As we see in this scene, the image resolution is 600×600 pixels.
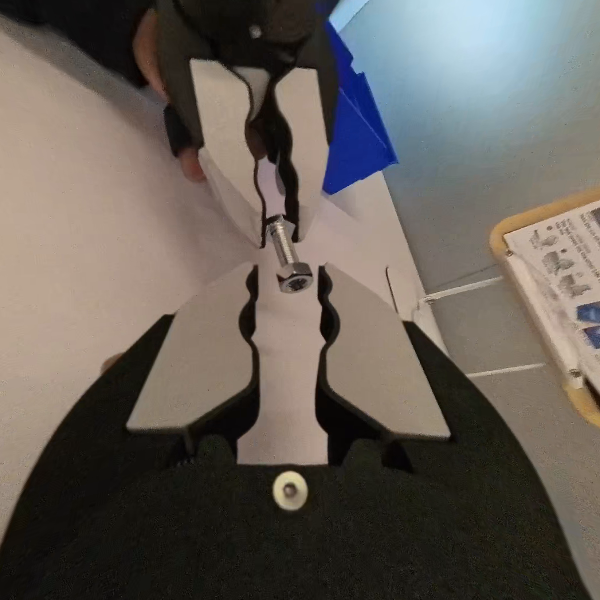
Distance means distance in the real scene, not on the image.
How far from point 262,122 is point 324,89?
0.137 ft

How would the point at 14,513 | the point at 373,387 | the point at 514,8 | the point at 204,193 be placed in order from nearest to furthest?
the point at 14,513 < the point at 373,387 < the point at 204,193 < the point at 514,8

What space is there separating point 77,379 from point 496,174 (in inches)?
29.22

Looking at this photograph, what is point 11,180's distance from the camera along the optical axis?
134 mm

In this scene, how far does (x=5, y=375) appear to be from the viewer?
4.43 inches

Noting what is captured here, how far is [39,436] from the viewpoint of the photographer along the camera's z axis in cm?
11.4

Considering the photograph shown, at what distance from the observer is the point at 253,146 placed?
0.192m

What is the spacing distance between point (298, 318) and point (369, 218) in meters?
0.344

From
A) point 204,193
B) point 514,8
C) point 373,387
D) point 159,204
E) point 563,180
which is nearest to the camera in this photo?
point 373,387

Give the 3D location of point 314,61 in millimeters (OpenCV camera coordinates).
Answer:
(7, -130, 154)

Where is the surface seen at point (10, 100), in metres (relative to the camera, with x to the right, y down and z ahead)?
(-0.155, -0.107, 0.145)

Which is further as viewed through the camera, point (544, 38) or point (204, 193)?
point (544, 38)

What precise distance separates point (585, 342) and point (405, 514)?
0.508 metres

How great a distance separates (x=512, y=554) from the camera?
0.149ft

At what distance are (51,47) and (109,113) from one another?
1.84 inches

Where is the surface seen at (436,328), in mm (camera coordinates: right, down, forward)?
(259, 52, 577)

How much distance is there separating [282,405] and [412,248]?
1.878 ft

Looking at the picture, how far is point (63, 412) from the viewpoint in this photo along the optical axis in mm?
122

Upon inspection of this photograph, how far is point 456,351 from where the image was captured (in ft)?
1.892

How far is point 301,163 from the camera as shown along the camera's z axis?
154 millimetres

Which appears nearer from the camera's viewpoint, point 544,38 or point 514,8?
point 544,38

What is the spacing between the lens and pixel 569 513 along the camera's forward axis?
44.1cm
